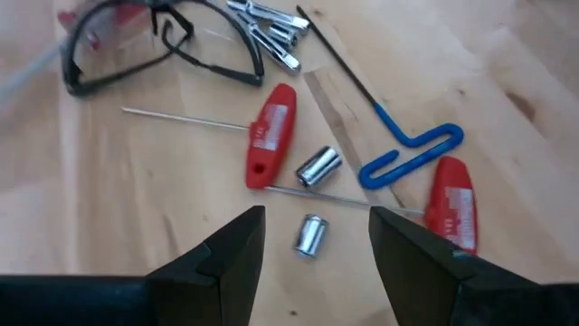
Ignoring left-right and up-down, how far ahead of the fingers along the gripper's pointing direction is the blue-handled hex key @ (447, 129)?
Around 3.8 inches to go.
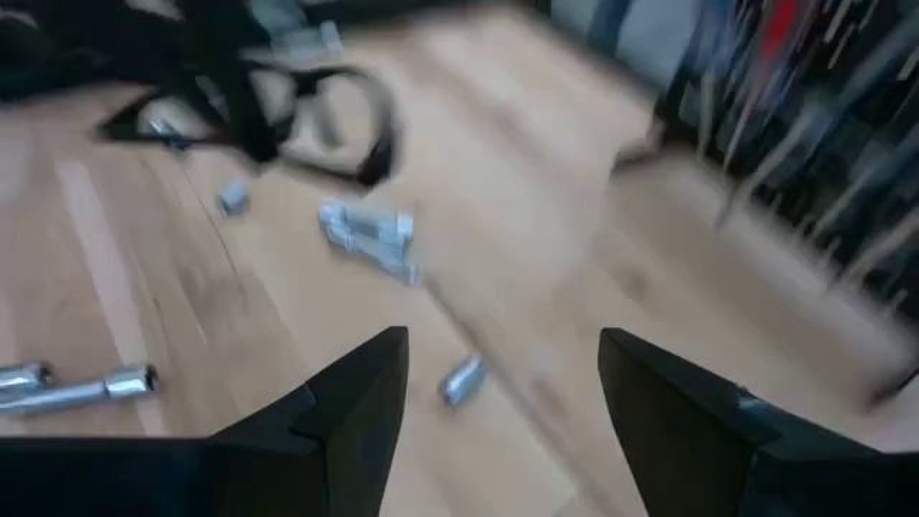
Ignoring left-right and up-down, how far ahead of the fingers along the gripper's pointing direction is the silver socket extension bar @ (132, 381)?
Around 4.4 inches to go.
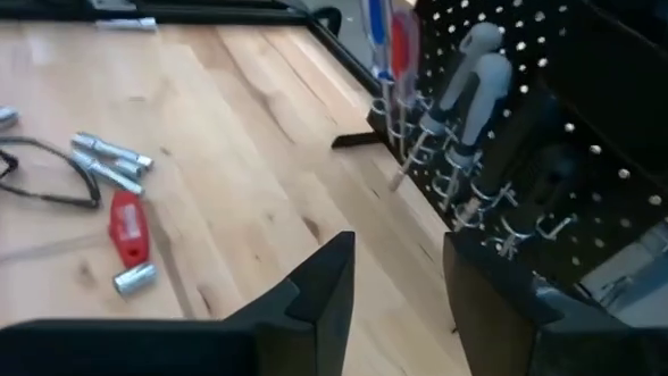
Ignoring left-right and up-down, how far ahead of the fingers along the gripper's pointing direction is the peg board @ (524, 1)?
Around 9.3 inches to go.
